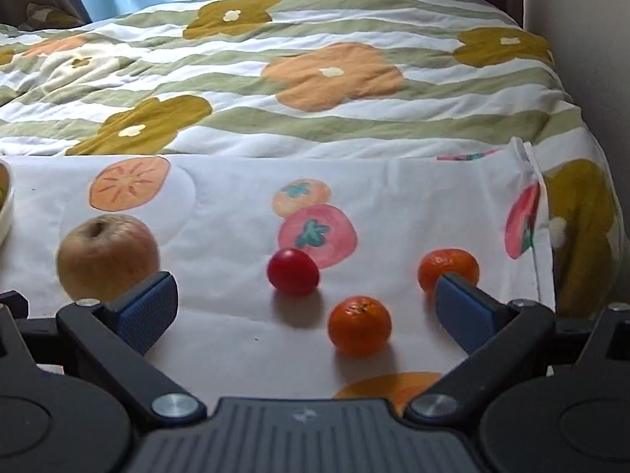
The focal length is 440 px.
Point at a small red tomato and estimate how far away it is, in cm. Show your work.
Pixel: (292, 269)
Opposite edges: (267, 272), (319, 272)
Apparent size = 319 - 267 = 52 px
True size ~ 3.4 cm
Depth = focal length * true size / apparent size = 440 * 3.4 / 52 = 28.8 cm
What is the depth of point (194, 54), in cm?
105.3
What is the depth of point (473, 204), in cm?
33.0
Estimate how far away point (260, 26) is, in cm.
111.6
